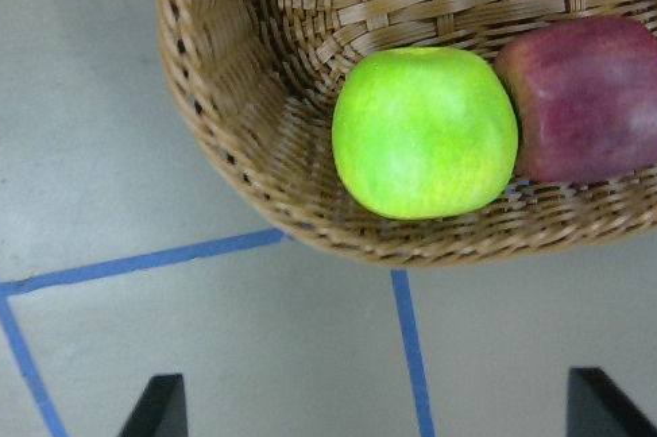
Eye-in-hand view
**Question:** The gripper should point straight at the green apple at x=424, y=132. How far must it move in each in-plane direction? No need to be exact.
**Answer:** Just 3 cm right and 6 cm up.

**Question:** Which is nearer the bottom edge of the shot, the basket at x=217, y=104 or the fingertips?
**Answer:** The fingertips are closer to the bottom edge than the basket at x=217, y=104.

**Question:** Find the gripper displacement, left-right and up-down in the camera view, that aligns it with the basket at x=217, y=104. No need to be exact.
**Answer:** Approximately 6 cm left and 7 cm up.

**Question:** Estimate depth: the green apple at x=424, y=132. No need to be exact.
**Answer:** 25 cm or so.

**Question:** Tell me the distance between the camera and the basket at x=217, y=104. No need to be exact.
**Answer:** Looks like 27 cm.

